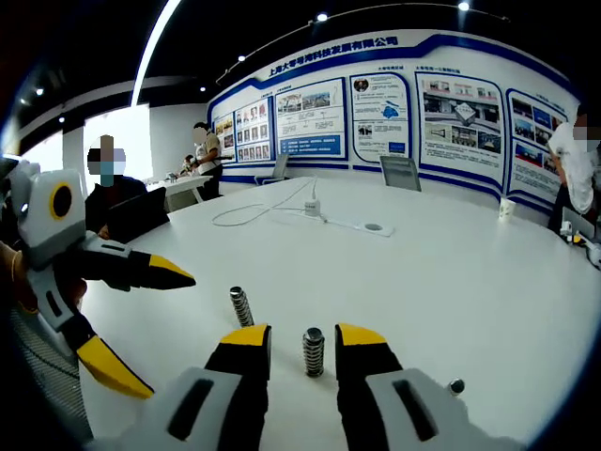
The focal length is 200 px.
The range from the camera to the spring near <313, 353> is 0.12 m.
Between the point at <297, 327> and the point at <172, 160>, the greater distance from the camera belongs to the point at <172, 160>.
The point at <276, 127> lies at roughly 2.70 m from the camera.
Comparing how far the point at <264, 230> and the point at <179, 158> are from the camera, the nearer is the point at <264, 230>.
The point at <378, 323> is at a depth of 0.19 m.
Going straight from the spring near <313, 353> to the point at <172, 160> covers 4.85 m.
